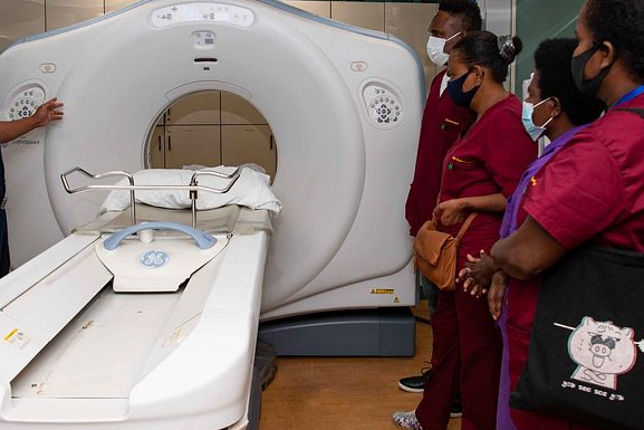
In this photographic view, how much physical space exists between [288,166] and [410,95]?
0.61 m

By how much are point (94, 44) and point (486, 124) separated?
64.7 inches

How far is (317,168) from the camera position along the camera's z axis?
3080 mm

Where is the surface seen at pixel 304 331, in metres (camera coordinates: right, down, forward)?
(-0.08, 0.53, 3.39)

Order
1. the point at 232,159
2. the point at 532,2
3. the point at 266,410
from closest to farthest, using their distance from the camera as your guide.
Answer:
the point at 266,410 < the point at 532,2 < the point at 232,159

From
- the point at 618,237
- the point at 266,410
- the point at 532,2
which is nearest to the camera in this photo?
the point at 618,237

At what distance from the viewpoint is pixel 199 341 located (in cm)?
144

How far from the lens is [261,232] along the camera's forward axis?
2390mm

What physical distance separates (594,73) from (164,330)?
3.84 feet

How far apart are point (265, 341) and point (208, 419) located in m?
2.02

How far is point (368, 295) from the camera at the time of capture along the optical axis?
11.0 feet

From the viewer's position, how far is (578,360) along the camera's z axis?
1307 millimetres

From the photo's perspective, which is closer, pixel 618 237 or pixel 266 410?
pixel 618 237

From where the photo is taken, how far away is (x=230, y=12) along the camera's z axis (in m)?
2.90

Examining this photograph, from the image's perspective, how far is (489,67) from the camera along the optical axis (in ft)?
7.21

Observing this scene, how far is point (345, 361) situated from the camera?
11.2 ft

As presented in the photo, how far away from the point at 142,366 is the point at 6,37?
4.07 meters

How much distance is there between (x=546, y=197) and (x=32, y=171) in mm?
2351

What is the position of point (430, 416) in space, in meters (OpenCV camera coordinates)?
(0.38, 0.70, 2.61)

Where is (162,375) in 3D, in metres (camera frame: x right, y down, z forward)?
(-0.29, 0.29, 1.34)

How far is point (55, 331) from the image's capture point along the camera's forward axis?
1.76 metres

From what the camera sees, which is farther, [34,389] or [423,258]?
[423,258]

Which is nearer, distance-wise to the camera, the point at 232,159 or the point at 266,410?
the point at 266,410
